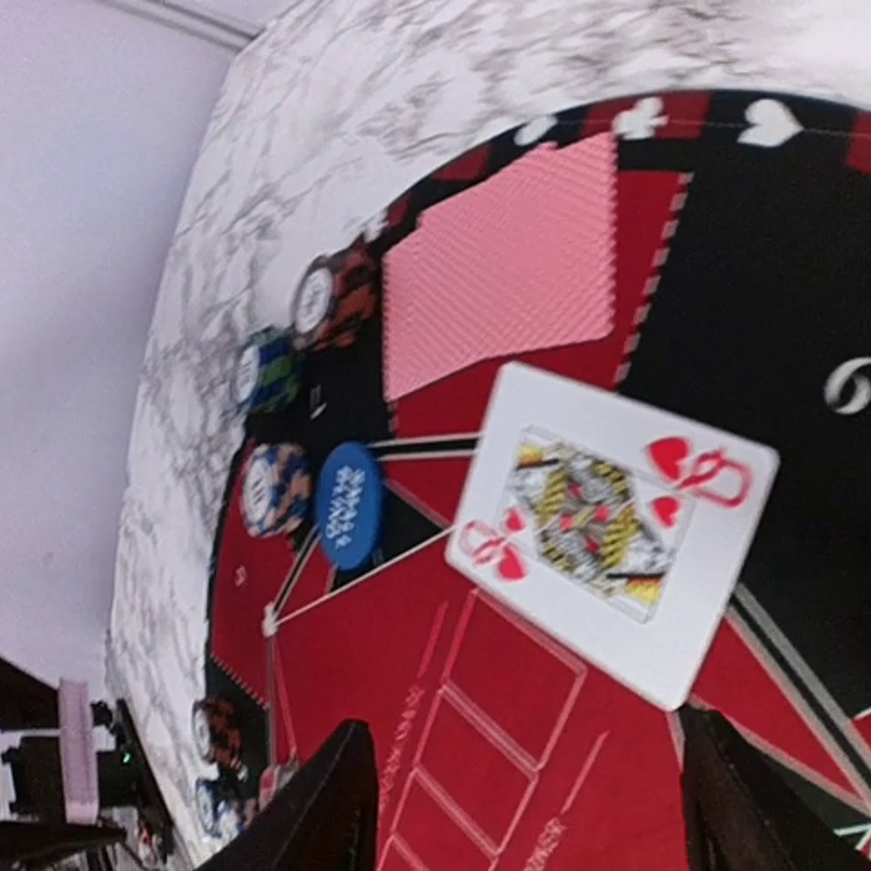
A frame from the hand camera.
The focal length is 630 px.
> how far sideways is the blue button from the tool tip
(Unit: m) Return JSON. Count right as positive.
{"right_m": -0.065}
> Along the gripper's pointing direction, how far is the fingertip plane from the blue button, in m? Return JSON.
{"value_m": 0.134}
